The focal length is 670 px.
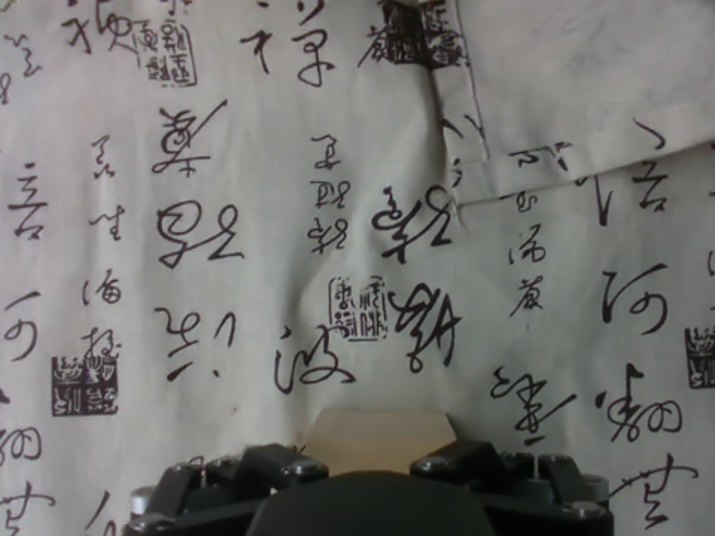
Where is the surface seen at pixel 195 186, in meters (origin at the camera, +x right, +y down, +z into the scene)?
(-0.078, -0.039, 0.328)

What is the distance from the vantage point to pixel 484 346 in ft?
1.04

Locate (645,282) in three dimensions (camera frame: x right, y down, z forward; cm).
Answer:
(13.7, 0.7, 31.5)

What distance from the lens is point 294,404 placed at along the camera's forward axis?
321 mm

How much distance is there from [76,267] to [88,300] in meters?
0.02

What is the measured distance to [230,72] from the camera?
32.3cm

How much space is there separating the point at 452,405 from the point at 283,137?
0.15m

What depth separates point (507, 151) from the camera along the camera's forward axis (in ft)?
1.04

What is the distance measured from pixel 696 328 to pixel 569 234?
7.4 centimetres

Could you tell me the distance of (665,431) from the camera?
31.3 centimetres

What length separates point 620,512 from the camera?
1.030 feet

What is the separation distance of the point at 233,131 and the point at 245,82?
0.079ft

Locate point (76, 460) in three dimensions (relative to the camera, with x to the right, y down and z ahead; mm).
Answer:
(-133, 91, 326)

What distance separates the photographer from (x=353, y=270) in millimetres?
321

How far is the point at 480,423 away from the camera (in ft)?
1.04

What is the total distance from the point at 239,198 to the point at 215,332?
6.5cm

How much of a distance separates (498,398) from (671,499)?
9.3 cm

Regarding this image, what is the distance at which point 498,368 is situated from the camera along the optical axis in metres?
0.32
